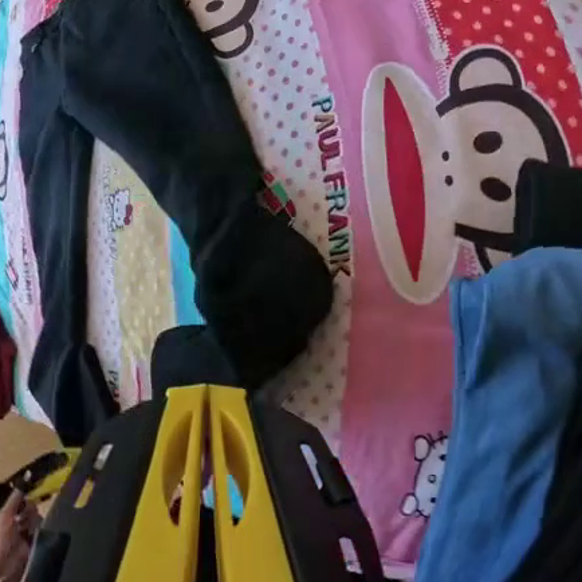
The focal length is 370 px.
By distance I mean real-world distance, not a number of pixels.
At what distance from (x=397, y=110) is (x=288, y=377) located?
289 mm

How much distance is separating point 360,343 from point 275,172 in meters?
0.20

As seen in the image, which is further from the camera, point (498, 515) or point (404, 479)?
point (404, 479)

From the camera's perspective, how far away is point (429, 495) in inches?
12.19

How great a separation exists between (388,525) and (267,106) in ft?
1.51

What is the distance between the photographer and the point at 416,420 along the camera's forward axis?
0.33 meters

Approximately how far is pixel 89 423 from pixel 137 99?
20.40 inches

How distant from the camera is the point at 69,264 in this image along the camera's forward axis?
0.57 metres

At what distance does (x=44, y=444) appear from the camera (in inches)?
63.42

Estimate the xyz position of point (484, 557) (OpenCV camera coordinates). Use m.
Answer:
(0.148, 0.168, 0.203)

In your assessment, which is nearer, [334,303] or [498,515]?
[498,515]

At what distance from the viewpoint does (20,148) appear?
659 millimetres

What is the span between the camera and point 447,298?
12.91 inches

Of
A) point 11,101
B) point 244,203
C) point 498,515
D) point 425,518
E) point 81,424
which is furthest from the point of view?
point 11,101

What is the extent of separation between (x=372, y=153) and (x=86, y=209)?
18.08 inches

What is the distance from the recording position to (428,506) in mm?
308

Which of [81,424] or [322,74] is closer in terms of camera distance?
[322,74]

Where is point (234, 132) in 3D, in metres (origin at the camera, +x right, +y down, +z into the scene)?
(-0.057, -0.186, 0.427)

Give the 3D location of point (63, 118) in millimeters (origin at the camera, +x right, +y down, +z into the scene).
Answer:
(-366, -329, 562)

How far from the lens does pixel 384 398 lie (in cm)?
34.5

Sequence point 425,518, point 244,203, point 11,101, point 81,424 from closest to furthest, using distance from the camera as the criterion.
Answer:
1. point 425,518
2. point 244,203
3. point 81,424
4. point 11,101

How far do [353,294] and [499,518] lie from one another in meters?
0.23

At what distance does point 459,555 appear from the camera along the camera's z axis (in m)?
0.21
